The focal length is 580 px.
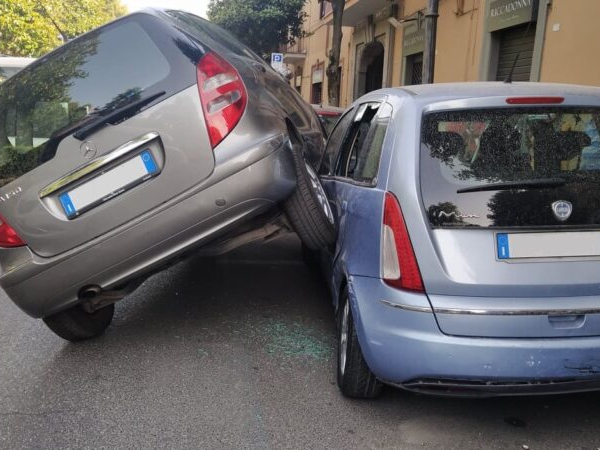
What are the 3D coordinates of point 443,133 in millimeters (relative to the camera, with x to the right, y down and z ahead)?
(647, -412, 2594)

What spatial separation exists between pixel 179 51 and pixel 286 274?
2.60 meters

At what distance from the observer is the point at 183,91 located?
117 inches

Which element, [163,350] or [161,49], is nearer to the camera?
[161,49]

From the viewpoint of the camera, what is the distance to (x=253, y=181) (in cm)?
302

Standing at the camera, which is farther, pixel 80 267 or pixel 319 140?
pixel 319 140

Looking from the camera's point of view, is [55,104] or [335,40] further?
[335,40]

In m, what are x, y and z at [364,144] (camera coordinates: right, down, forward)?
(0.37, -0.46, 3.31)

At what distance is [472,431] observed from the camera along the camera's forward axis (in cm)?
272

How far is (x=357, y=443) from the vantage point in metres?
2.62

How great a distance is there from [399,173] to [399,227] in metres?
0.26

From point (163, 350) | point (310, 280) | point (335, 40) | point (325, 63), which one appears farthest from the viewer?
point (325, 63)

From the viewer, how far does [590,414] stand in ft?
9.42

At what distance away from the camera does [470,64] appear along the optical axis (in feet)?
37.0

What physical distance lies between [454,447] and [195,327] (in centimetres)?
200

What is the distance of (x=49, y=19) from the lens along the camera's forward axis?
109 ft

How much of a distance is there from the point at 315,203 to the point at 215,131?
2.45 ft

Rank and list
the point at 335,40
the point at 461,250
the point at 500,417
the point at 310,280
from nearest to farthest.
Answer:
the point at 461,250, the point at 500,417, the point at 310,280, the point at 335,40

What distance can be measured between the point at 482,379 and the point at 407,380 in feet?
1.00

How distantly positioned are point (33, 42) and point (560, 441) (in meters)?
34.1

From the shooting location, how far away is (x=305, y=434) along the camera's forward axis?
270 cm

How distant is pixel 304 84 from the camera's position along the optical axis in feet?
96.8

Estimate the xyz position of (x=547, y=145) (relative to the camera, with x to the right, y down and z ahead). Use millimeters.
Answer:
(1102, -354, 2555)
